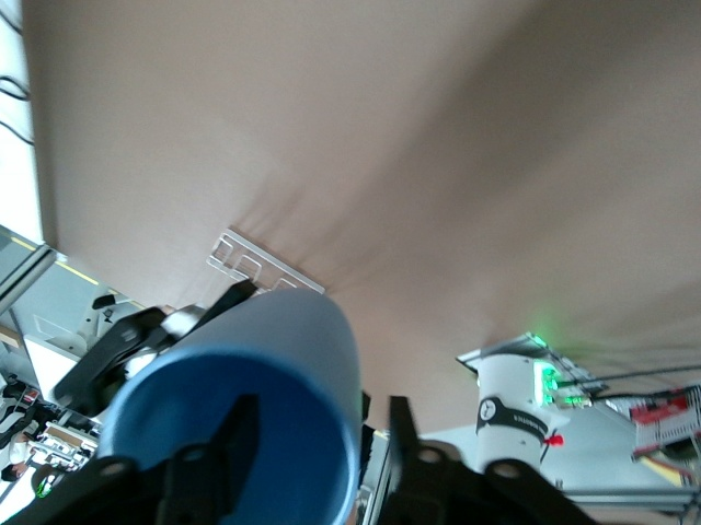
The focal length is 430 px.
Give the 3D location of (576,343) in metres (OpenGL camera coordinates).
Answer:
(0.395, -0.141, -0.744)

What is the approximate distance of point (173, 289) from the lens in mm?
1065

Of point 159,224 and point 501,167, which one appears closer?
point 501,167

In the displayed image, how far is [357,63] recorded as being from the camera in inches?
19.09

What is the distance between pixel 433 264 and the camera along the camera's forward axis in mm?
700

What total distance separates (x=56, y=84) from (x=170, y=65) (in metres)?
0.238

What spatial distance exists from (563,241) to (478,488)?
55.0cm

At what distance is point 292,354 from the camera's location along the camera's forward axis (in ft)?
0.439

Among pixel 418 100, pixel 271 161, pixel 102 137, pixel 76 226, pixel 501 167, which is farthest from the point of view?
pixel 76 226

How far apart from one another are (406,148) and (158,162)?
1.440 feet

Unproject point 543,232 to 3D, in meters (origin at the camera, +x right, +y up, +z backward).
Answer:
(0.263, 0.044, -0.583)

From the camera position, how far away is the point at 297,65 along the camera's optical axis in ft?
1.669

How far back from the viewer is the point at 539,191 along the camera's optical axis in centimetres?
53.8

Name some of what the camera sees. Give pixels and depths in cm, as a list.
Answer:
- cup (297, 350): 13.9 cm

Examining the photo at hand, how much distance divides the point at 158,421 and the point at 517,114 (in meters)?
0.465

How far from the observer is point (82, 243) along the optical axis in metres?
1.033

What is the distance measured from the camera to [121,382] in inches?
9.83

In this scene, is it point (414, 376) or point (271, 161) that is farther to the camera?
point (414, 376)
